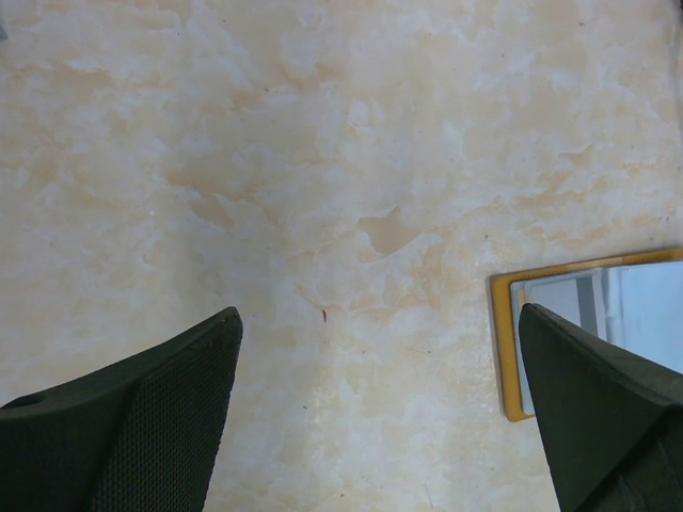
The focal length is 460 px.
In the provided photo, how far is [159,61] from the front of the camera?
0.292 m

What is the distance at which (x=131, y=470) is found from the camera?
8.7 centimetres

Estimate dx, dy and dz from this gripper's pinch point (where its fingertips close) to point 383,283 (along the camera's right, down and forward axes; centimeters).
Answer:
(1.5, -0.1, 15.9)

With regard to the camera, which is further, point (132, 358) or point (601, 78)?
point (601, 78)

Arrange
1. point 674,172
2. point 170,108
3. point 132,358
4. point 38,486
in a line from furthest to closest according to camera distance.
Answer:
point 674,172, point 170,108, point 132,358, point 38,486

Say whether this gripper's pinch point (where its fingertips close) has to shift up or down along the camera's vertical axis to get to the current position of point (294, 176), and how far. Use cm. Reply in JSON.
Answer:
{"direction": "up", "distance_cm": 7.0}

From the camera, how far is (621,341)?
313 mm

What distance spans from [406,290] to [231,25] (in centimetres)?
20.2

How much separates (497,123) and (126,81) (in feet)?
0.782

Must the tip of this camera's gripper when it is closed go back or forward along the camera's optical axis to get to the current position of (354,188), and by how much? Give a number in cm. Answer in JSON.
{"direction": "forward", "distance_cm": 15.5}

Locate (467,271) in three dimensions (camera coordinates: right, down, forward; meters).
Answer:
(0.087, 0.011, 0.311)

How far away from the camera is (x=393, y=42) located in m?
0.300

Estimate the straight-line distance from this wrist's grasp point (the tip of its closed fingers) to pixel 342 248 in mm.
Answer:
159

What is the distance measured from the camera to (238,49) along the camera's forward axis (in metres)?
0.295

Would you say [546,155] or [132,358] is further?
[546,155]

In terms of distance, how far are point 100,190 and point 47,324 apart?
8.8 cm

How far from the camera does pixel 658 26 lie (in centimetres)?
31.2

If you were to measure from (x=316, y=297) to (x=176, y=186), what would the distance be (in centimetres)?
11.1

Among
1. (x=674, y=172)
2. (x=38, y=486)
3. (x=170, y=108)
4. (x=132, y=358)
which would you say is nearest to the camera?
(x=38, y=486)

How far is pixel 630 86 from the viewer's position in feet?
1.026

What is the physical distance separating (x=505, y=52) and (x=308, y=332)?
23.1cm

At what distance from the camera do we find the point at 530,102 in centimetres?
30.8

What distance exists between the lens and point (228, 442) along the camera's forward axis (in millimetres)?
306

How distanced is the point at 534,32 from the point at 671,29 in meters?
0.108

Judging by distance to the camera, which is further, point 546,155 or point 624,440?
point 546,155

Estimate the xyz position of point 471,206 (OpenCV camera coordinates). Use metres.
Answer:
(0.089, -0.034, 0.309)

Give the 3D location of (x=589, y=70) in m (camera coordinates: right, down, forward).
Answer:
(0.176, -0.131, 0.310)
